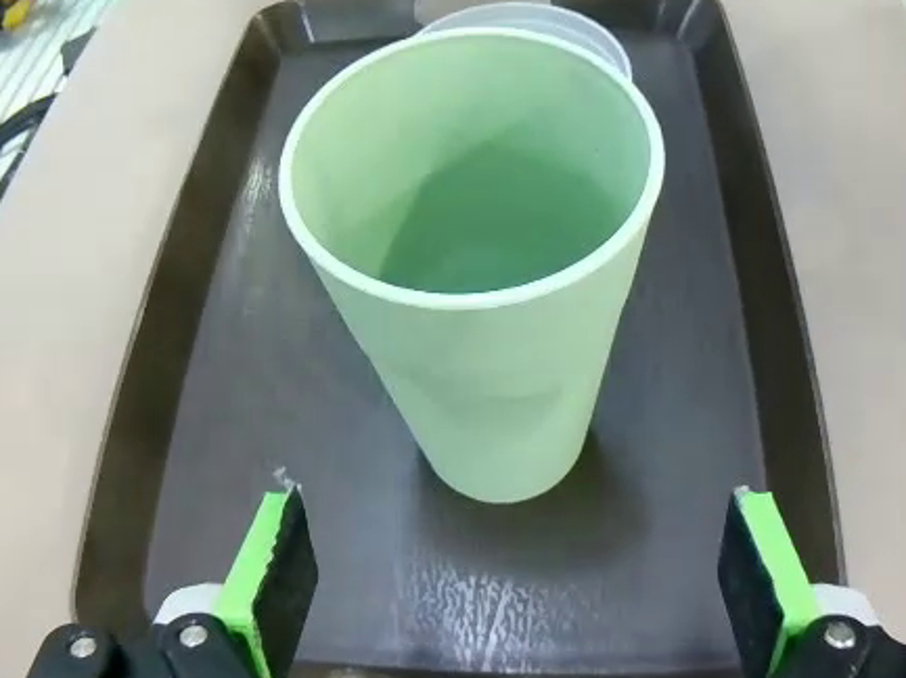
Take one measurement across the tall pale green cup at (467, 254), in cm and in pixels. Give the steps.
Actual size ≈ 8.2 cm
Opposite edges: (280, 197), (624, 302)
Size in the image = √((624 - 280)² + (302 - 197)²) = 360 px
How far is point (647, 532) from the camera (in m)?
0.273
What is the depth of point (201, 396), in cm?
31.7
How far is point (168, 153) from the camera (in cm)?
41.2
